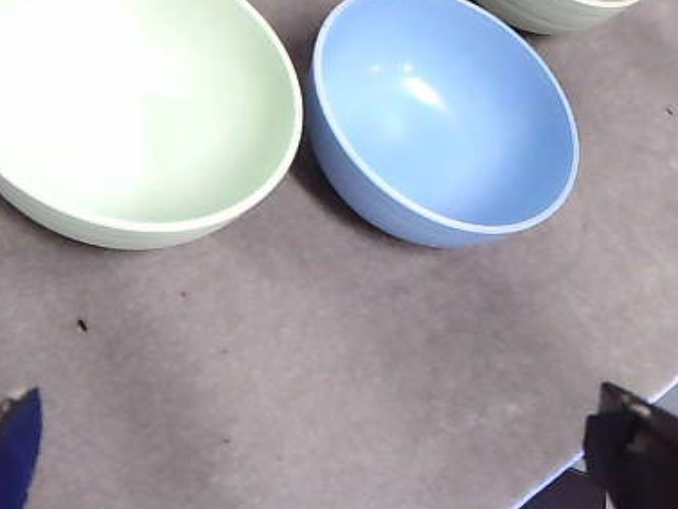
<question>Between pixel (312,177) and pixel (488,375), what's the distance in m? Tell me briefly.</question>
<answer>Looks like 0.126 m.</answer>
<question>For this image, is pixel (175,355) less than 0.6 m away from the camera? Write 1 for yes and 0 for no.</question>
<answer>1</answer>
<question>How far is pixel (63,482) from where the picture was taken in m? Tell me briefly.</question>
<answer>Depth: 0.291 m.</answer>
